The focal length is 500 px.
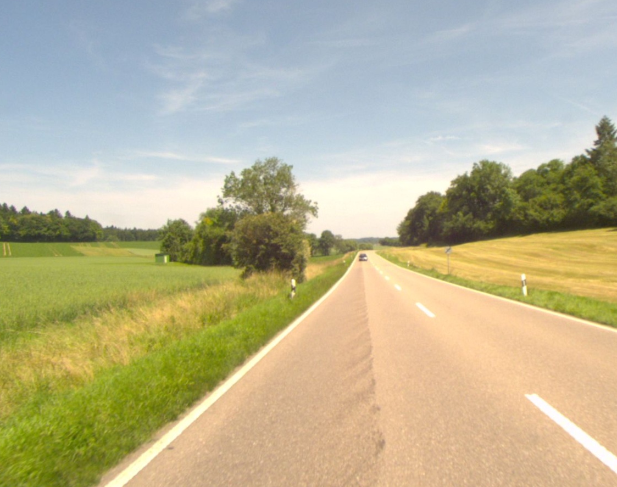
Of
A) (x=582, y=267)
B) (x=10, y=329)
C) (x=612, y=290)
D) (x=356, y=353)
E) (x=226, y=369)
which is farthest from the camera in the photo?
(x=582, y=267)

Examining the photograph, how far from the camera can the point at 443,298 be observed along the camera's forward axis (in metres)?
19.7

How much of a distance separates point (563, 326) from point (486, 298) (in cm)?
807

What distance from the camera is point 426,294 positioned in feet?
74.2

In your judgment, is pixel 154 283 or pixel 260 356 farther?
pixel 154 283

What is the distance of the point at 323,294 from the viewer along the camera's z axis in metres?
23.3

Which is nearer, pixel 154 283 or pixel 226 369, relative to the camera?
pixel 226 369

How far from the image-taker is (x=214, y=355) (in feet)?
28.3

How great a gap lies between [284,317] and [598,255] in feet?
219

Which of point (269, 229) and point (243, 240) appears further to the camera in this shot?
point (243, 240)

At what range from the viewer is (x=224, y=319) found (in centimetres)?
1790

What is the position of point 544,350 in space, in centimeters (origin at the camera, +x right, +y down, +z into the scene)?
(428, 192, 850)

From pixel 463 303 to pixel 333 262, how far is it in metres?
55.4

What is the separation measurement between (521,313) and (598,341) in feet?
17.0

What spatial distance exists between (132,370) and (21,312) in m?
9.54

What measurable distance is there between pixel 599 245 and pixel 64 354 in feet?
260

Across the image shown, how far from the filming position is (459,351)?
28.4 ft

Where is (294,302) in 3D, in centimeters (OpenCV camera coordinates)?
(-38, 211, 1775)

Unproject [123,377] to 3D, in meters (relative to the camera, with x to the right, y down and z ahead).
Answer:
(-3.38, 2.51, 9.69)

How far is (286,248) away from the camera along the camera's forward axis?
34756mm

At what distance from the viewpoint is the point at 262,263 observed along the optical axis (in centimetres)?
3560

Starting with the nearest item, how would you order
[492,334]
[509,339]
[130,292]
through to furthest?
[509,339] < [492,334] < [130,292]

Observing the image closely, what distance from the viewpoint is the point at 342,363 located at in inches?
320
